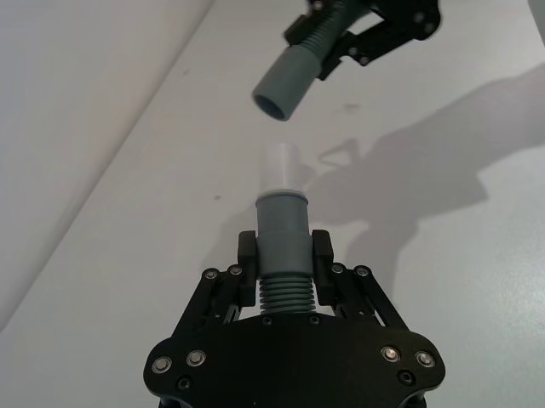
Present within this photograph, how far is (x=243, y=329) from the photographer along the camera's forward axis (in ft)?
0.38

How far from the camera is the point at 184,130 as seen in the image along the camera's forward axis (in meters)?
0.44

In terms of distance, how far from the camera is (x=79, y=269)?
34.3 centimetres

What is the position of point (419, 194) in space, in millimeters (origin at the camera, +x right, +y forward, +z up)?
(137, 309, 10)

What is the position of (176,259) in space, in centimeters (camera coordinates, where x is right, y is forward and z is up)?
(-9.3, 32.9, -5.4)

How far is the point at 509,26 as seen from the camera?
1.279 ft

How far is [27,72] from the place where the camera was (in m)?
0.32

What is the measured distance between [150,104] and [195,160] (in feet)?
0.48

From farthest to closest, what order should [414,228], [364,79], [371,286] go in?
[364,79], [414,228], [371,286]

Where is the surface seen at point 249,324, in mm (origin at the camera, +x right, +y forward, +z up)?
(-8, 118, -42)

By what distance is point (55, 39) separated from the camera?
33.3 cm

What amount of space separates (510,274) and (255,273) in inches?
8.54

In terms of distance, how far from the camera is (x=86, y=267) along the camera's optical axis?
0.34 meters

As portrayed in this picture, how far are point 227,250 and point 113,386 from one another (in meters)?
0.14

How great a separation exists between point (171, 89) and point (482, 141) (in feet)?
1.32

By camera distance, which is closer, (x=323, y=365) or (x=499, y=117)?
(x=323, y=365)

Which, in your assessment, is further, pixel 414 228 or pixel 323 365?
pixel 414 228

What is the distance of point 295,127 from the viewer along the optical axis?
39.0cm

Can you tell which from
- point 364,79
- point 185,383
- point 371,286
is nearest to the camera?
point 185,383

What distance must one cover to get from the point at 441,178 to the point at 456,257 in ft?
0.26

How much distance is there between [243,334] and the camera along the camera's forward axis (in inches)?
4.47

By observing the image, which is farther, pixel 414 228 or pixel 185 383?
pixel 414 228

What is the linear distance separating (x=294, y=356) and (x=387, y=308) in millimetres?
50
